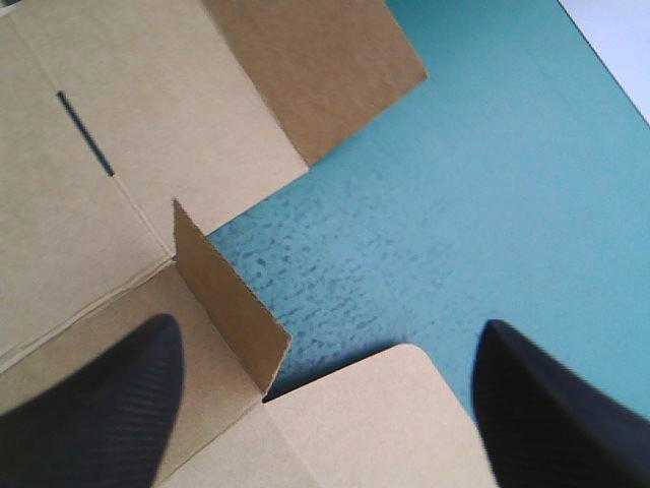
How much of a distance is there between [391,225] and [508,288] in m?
0.10

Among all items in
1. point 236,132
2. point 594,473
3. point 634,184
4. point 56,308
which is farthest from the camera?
point 634,184

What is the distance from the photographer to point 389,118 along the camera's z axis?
35.6 cm

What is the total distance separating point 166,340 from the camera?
0.11 m

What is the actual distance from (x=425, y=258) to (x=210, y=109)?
0.570ft

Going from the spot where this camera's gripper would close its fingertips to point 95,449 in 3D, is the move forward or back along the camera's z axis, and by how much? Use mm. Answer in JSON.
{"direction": "back", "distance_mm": 43}

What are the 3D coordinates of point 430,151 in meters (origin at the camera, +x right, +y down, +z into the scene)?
(0.076, -0.049, 0.359)

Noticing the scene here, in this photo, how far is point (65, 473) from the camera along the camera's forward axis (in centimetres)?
6.9

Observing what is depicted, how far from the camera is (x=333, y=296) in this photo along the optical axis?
1.060 feet

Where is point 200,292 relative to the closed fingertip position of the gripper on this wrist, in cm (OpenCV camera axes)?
(-7.1, 0.8, 16.1)

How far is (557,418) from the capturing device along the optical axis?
83 millimetres

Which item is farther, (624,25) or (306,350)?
(624,25)

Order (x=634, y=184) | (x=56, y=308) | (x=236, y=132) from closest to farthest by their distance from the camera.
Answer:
(x=56, y=308) < (x=236, y=132) < (x=634, y=184)

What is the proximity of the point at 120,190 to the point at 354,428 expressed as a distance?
8.00 inches

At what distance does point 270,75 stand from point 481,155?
6.40 inches

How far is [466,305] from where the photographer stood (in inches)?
13.59

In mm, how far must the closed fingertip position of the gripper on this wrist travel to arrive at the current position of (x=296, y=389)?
197

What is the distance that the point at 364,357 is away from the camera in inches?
12.72

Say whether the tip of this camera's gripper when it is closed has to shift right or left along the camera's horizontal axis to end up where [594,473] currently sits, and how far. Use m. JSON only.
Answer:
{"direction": "right", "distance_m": 0.037}

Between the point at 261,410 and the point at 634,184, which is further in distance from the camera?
the point at 634,184

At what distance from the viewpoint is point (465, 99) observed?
0.37 m

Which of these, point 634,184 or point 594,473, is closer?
point 594,473

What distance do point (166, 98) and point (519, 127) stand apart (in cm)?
25.5

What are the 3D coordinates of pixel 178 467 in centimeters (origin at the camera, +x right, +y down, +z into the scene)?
(-8.1, 13.8, 28.3)

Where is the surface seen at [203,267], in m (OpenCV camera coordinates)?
(-0.060, 0.024, 0.251)

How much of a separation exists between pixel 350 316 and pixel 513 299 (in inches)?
4.72

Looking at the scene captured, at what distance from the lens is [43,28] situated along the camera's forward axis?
1.006ft
